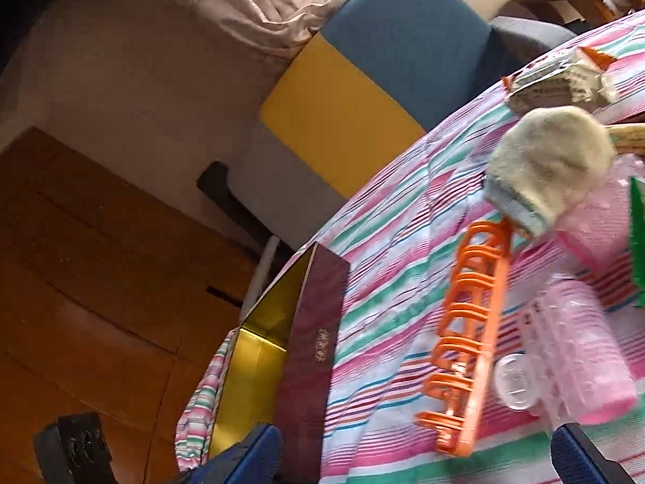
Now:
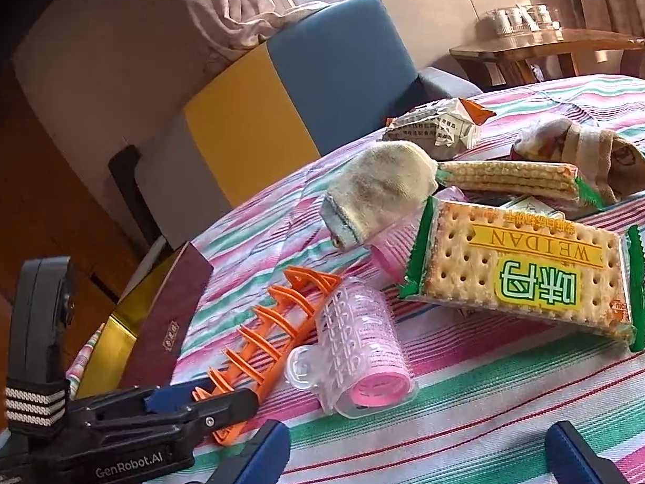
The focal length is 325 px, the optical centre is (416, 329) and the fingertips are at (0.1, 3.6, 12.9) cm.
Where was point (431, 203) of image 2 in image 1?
[635, 185]
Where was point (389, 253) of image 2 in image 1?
[589, 242]
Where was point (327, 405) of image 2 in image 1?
[550, 420]
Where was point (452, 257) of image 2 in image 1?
out of view
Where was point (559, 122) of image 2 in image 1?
out of view
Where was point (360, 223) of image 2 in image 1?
[547, 208]
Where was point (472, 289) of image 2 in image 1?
out of view
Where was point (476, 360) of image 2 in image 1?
out of view
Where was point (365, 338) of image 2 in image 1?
[595, 354]
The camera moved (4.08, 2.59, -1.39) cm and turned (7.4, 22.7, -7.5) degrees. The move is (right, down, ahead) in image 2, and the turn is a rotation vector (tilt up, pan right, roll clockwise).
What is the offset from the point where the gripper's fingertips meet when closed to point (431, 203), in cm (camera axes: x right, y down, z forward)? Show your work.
Match in image 1: (635, 185)
Lens distortion: too large to triangulate
Depth ≈ 14.3 cm
Right of the camera ≈ 0.7 cm
Down from the camera ≈ -5.9 cm
Offset = (right, down, depth) - fingertips = (0.7, -5.9, 14.3) - (0.1, 3.6, 12.9) = (0.6, -9.5, 1.4) cm
Between the fingers? no
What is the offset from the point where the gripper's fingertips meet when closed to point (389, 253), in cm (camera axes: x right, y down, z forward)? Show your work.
Match in image 1: (589, 242)
Lens distortion: too large to triangulate
Depth ≈ 17.4 cm
Right of the camera = (x - centre x) * depth / focal length = (389 - 416) * 17.4 / 325 = -1.4 cm
Down from the camera = (y - centre y) * depth / focal length = (253 - 329) * 17.4 / 325 = -4.1 cm
Offset = (right, down, depth) - fingertips = (-1.4, -4.1, 17.4) - (0.1, 3.6, 12.9) = (-1.5, -7.7, 4.5) cm
Between the fingers? no
